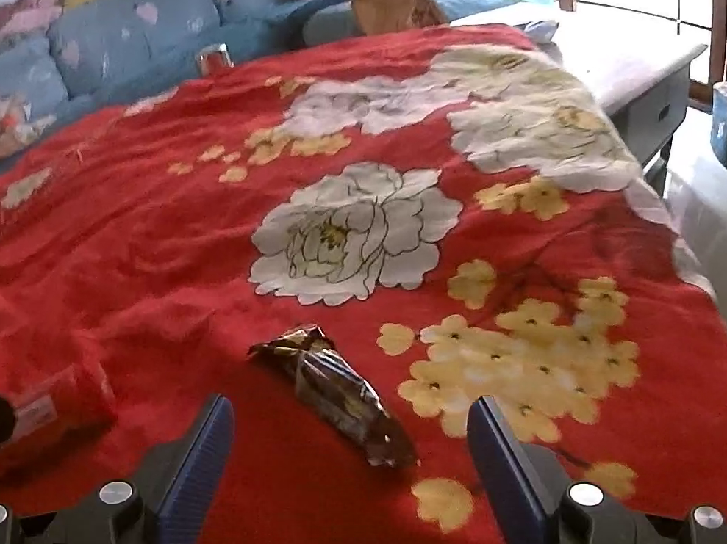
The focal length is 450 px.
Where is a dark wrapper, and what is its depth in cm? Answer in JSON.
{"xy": [332, 387], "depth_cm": 15.0}
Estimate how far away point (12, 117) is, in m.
1.56
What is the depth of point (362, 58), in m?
0.48
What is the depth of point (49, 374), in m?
0.21
